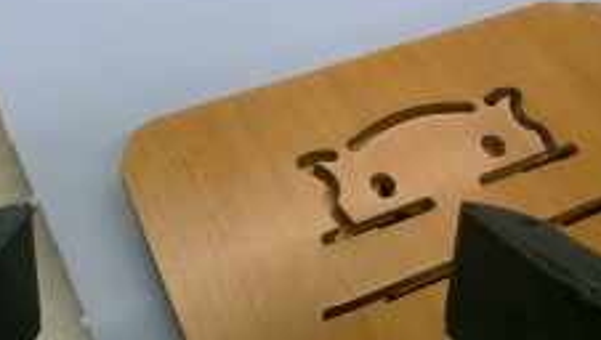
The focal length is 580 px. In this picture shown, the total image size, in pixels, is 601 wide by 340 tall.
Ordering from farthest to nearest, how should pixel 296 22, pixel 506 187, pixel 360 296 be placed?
pixel 296 22, pixel 506 187, pixel 360 296

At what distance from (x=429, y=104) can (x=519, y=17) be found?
0.149 feet

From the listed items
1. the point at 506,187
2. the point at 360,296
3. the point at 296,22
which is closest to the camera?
the point at 360,296

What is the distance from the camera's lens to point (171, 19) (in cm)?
16.7

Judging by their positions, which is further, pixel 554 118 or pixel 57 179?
pixel 554 118

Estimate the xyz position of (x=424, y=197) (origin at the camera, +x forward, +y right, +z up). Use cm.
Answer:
(14.5, 2.9, -0.7)

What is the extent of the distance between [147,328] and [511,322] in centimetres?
7.5

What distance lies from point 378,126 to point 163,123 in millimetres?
55

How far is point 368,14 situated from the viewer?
0.18 meters

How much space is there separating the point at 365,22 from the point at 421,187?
0.199 ft

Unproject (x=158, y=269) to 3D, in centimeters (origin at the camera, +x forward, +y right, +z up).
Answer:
(12.7, -3.2, -2.3)

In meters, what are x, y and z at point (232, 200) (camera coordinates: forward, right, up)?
(0.133, -0.016, -0.007)

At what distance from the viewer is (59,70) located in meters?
0.15

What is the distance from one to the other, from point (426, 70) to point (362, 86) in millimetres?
19

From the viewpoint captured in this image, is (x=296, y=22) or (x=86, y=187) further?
(x=296, y=22)

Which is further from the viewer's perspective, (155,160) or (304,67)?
(304,67)

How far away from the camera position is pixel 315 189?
0.14 meters

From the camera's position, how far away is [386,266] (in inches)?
5.23

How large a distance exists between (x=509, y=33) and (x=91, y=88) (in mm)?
118

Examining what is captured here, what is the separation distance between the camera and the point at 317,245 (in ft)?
0.43

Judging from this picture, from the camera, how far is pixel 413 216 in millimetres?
142

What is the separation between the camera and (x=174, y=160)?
5.32 inches

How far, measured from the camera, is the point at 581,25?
0.606 feet
